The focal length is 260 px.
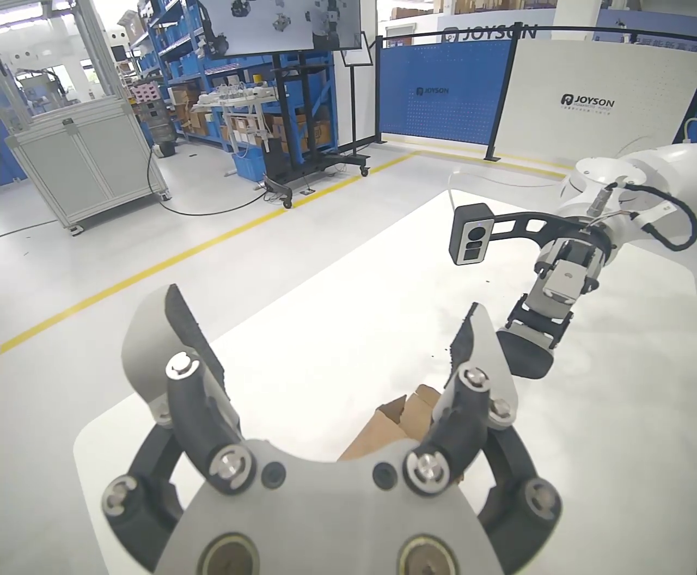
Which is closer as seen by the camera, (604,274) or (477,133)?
(604,274)

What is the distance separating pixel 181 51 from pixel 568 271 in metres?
5.554

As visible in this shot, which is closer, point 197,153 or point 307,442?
point 307,442

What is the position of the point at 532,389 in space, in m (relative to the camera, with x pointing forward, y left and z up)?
(0.327, -0.261, -0.127)

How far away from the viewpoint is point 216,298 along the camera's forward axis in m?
1.424

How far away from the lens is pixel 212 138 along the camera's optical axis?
13.396ft

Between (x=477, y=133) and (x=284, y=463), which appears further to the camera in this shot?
(x=477, y=133)

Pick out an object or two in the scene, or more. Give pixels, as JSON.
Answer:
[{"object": "carton", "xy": [380, 434]}]

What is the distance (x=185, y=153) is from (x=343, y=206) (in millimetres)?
3587

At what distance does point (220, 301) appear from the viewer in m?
1.402

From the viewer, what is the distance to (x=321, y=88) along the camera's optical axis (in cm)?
263.3

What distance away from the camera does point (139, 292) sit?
4.967 ft

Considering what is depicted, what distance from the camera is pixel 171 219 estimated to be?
2255 millimetres

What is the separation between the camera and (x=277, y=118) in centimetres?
256.8

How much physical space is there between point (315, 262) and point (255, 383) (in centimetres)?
127.6

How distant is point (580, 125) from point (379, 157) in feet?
6.184

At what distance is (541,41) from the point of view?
1.962 metres

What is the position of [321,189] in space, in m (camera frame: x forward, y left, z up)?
(2.447, 0.113, 0.967)
